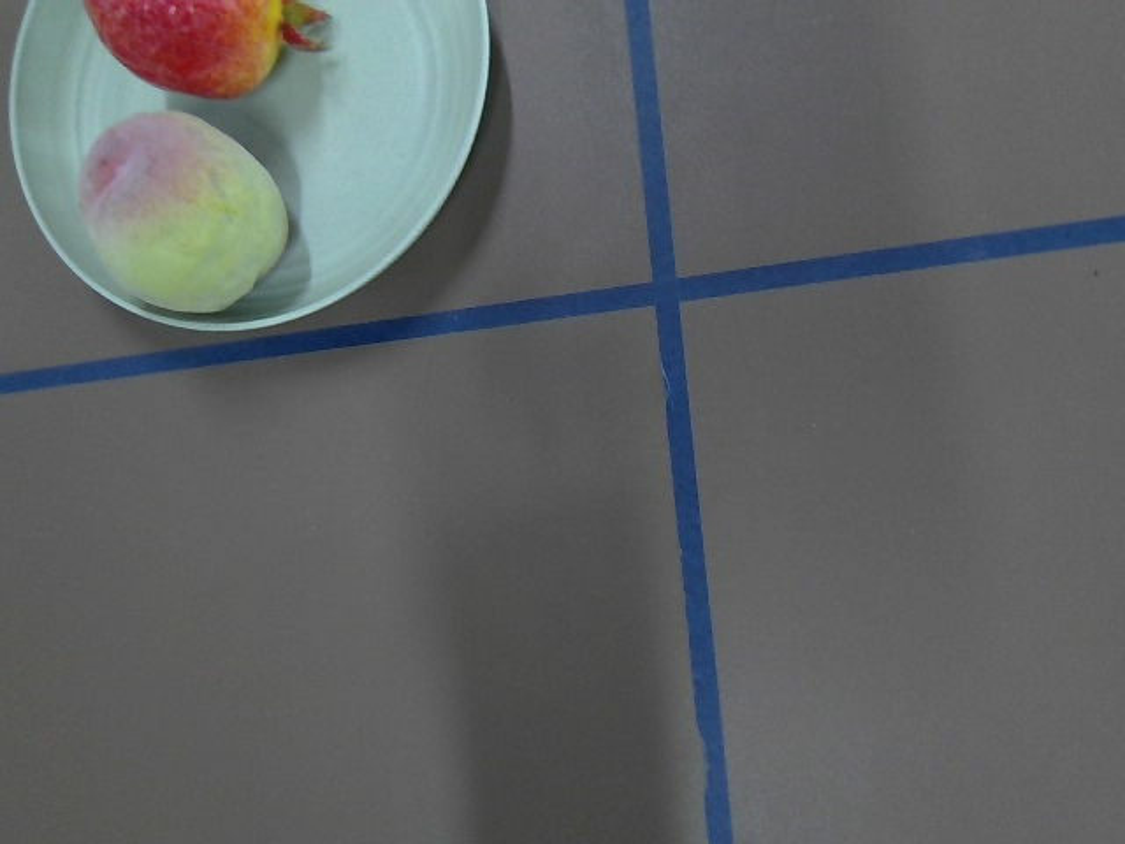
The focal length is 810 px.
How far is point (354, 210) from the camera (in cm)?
36.1
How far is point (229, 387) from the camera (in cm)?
37.8
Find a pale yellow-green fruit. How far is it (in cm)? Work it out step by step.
Location: (185, 218)
Opposite edges: (112, 275), (242, 146)
Span in the image = sqrt((242 - 112)**2 + (275 - 146)**2) = 183 px
Actual span ~ 7.2 cm
Distance = focal length * actual span / span in the image = 810 * 7.2 / 183 = 31.9 cm
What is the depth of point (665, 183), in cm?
34.5
